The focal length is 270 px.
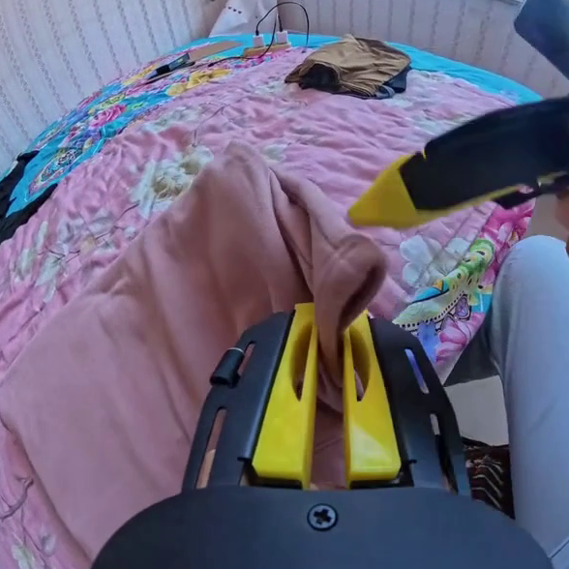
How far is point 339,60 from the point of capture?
0.531 meters

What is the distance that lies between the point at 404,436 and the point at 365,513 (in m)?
0.026

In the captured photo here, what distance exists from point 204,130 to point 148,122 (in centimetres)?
23.0

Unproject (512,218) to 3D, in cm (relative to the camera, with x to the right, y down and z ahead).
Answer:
(33.6, -10.8, 31.0)

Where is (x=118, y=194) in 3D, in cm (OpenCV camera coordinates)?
(-31.0, -16.7, 44.8)

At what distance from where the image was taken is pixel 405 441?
0.059 metres

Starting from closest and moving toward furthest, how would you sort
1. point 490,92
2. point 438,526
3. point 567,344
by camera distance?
1. point 438,526
2. point 567,344
3. point 490,92

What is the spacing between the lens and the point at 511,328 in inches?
9.20

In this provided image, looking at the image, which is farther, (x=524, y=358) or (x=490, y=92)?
(x=490, y=92)

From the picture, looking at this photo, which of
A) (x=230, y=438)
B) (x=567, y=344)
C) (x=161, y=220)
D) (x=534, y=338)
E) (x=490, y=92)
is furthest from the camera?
(x=490, y=92)

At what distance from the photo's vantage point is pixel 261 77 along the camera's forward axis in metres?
0.647

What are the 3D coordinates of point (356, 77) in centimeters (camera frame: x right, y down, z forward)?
(14.4, -48.2, 51.5)

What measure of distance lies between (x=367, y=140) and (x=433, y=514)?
465 mm

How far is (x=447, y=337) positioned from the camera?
243 millimetres

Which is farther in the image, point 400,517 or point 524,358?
point 524,358

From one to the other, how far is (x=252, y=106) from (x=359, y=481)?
647mm

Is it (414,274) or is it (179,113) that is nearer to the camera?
(414,274)

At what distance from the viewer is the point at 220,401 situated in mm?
78

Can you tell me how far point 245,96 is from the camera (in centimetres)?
56.7

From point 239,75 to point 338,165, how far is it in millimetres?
617

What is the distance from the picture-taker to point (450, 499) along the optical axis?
0.039 m

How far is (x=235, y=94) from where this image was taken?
583 mm
